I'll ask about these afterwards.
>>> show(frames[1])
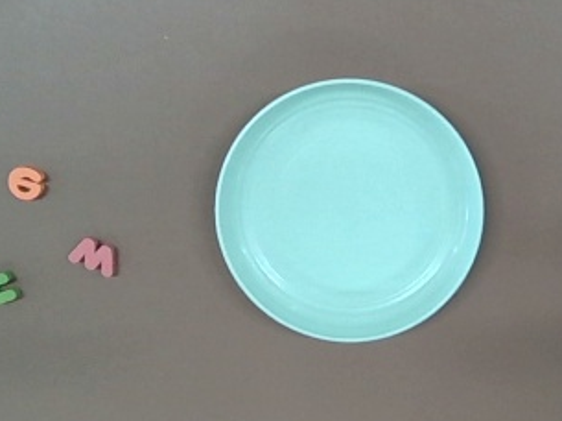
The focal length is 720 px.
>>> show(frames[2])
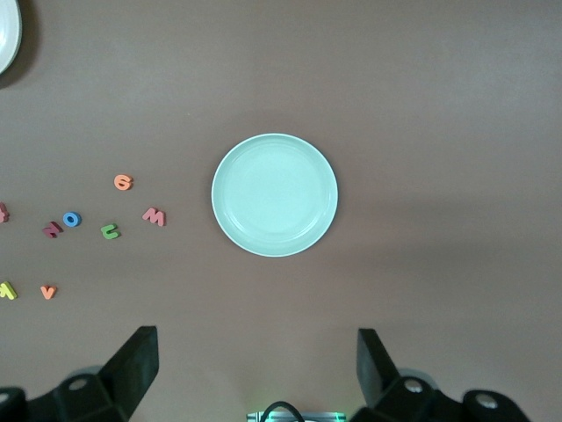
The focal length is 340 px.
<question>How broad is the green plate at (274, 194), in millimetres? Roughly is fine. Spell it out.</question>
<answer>two hundred one millimetres</answer>
